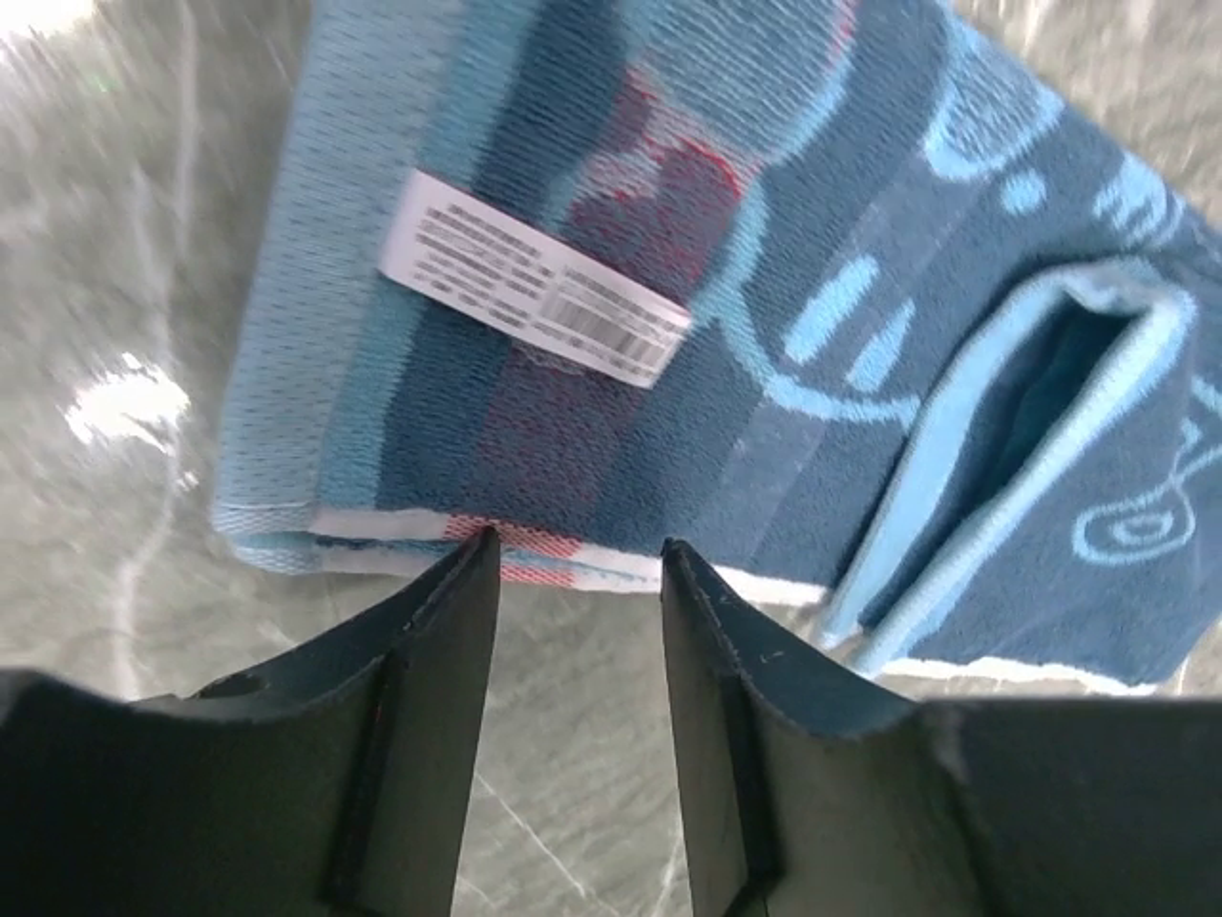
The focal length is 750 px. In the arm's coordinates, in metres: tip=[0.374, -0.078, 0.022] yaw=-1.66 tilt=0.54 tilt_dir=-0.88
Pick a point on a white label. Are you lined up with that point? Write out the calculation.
White label: pixel (455, 249)
Going straight down, the gripper lands at: (568, 537)
Offset right in the picture ≈ -0.018 m
Offset up in the picture ≈ 0.061 m
Picture right, in the arm's axes = (cos(yaw), sin(yaw)) = (cos(-1.66), sin(-1.66)) = (-0.089, -0.996)
Picture up, in the arm's axes = (-sin(yaw), cos(yaw)) = (0.996, -0.089)
Move = offset right * picture right + offset up * picture up = -0.018 * (-0.089, -0.996) + 0.061 * (0.996, -0.089) = (0.062, 0.012) m
Goal = tip + move = (0.374, -0.078) + (0.062, 0.012) = (0.436, -0.066) m
Distance to move = sqrt(0.062^2 + 0.012^2) = 0.063 m
Lined up (within 0.02 m)? 0.063 >= 0.02, so no
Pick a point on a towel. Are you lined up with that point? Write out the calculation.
Towel: pixel (936, 405)
Going straight down, the gripper lands at: (568, 537)
Offset right in the picture ≈ 0.089 m
Offset up in the picture ≈ 0.016 m
Picture right, in the arm's axes = (cos(yaw), sin(yaw)) = (cos(-1.66), sin(-1.66)) = (-0.089, -0.996)
Picture up, in the arm's axes = (-sin(yaw), cos(yaw)) = (0.996, -0.089)
Move = offset right * picture right + offset up * picture up = 0.089 * (-0.089, -0.996) + 0.016 * (0.996, -0.089) = (0.008, -0.090) m
Goal = tip + move = (0.374, -0.078) + (0.008, -0.090) = (0.382, -0.168) m
Distance to move = sqrt(0.008^2 + (-0.090)^2) = 0.090 m
Lined up (within 0.02 m)? 0.090 >= 0.02, so no
